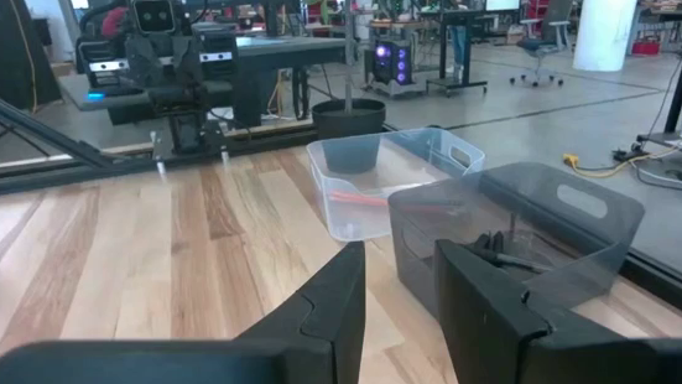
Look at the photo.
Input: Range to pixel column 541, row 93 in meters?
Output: 4.58m
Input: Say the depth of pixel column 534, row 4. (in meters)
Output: 5.23m
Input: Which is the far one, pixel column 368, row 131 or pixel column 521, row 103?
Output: pixel column 521, row 103
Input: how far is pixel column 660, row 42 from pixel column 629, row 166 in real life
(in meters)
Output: 4.46m
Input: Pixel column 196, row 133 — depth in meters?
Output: 0.71m
